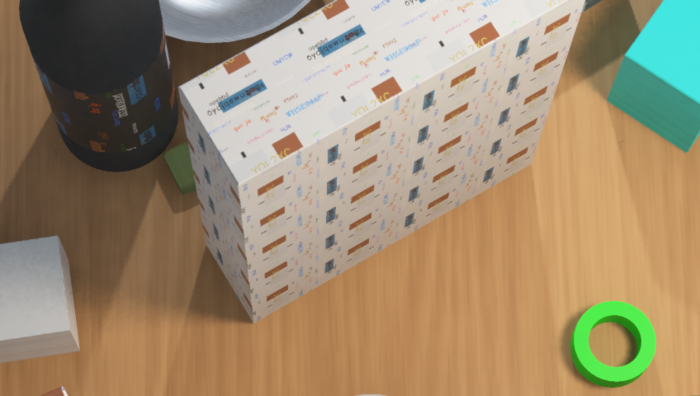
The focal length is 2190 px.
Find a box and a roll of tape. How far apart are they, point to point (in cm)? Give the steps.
Box: pixel (364, 130), depth ≈ 108.5 cm
Roll of tape: pixel (621, 318), depth ≈ 132.2 cm
Gap in the image plane ≈ 19.0 cm
Depth gap = 132.2 − 108.5 = 23.7 cm
Total distance = √(gap in the image plane² + depth gap²) = √(19.0² + 23.7²) = 30.4 cm
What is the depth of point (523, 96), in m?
1.202
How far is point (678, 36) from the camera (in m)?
1.299
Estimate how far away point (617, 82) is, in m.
1.340
